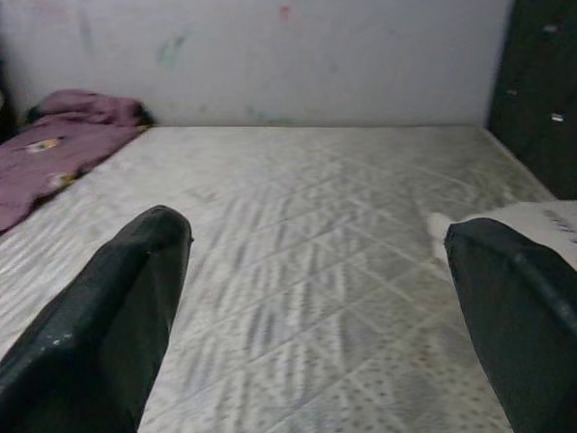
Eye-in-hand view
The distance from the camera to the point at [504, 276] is 77 mm.
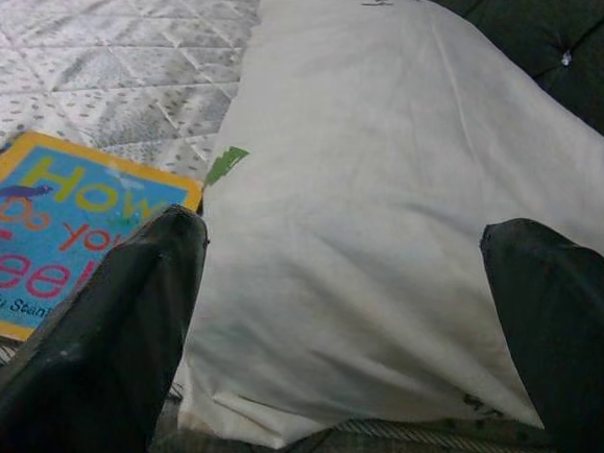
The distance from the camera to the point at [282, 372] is 242 mm.
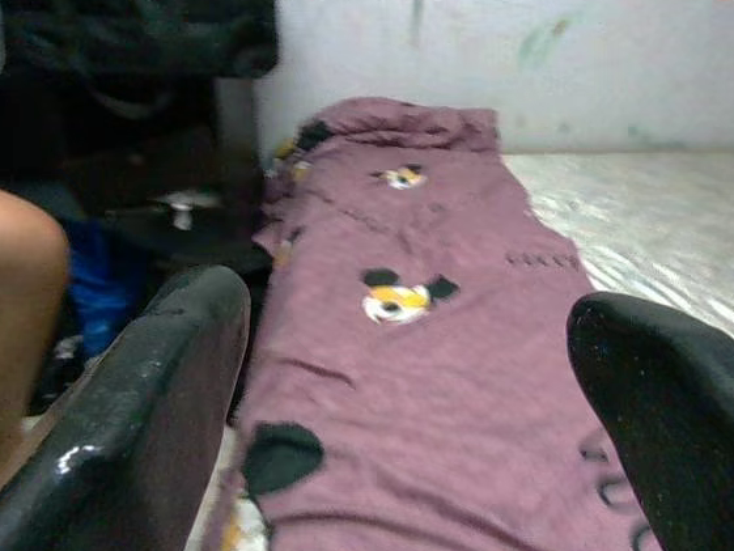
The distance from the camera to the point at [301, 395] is 547 mm.
